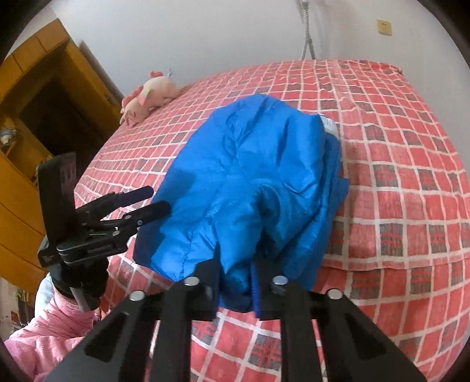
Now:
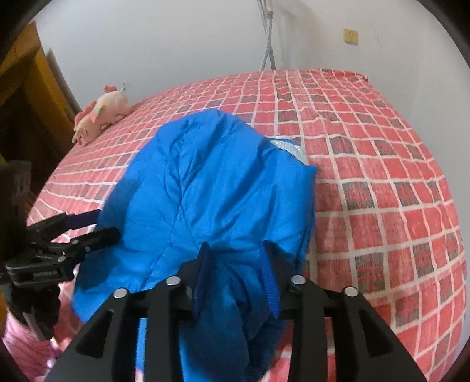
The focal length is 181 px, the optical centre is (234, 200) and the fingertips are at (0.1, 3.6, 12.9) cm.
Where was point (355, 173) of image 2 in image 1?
[384, 157]
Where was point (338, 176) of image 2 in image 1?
[370, 158]
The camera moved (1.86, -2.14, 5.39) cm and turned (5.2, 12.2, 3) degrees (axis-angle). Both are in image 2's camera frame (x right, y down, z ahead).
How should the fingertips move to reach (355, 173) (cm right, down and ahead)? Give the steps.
Match in image 1: (384, 157)
Lens distortion: too large to triangulate
Estimated depth ≈ 21.7 cm
Right of the camera ≈ 17.5 cm
Down from the camera ≈ -4.0 cm
Offset = (right, down, depth) - fingertips = (17.5, -4.0, 21.7) - (0.1, 3.6, 12.9) = (17.4, -7.6, 8.8) cm
Between the fingers? no
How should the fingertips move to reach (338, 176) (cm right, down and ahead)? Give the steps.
Match in image 1: (370, 158)
Lens distortion: too large to triangulate
Estimated depth ≈ 22.2 cm
Right of the camera ≈ 14.5 cm
Down from the camera ≈ -3.4 cm
Offset = (right, down, depth) - fingertips = (14.5, -3.4, 22.2) - (0.1, 3.6, 12.9) = (14.4, -7.0, 9.3) cm
Between the fingers? no
